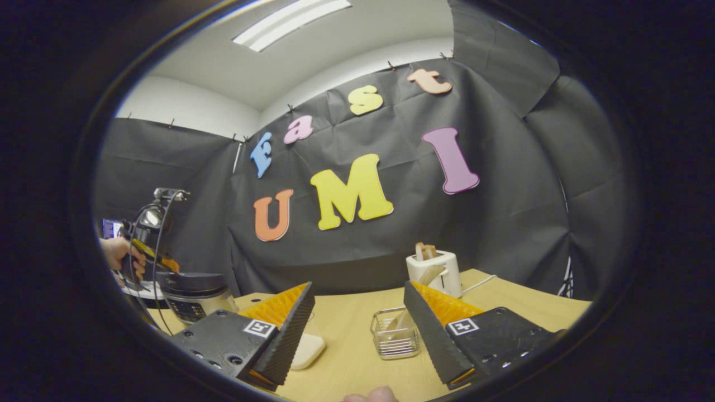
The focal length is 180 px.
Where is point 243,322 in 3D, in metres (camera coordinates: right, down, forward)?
(-0.060, 0.064, 0.068)

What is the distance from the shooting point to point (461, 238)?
24.52 inches

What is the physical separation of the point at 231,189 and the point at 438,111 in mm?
1503

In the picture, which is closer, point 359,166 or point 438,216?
point 438,216

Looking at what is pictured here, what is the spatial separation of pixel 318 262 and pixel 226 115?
243.2 centimetres

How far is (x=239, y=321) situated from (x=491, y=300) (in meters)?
0.53

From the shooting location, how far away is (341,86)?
37.20 inches

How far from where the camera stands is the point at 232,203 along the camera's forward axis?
1.16 meters

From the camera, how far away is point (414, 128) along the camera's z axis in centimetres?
70.4

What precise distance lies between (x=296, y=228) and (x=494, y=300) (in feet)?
2.94

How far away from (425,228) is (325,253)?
445mm

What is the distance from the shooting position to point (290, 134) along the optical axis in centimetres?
104.7

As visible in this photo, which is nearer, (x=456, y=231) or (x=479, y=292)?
(x=479, y=292)

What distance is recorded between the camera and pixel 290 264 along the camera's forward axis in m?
0.88

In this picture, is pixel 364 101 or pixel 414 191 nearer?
pixel 414 191

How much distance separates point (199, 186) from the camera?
0.96 metres

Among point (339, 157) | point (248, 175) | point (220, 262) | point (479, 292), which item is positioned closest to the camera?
point (479, 292)

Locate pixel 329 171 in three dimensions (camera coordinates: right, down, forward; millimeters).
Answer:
(-125, -255, 864)

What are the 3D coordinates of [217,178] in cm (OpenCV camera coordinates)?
(-107.0, -34.2, 110.4)

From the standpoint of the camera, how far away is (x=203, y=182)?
0.99 m

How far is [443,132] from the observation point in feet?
2.10

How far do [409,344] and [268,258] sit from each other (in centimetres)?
91.8

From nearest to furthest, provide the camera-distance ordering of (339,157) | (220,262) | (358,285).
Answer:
(358,285)
(339,157)
(220,262)
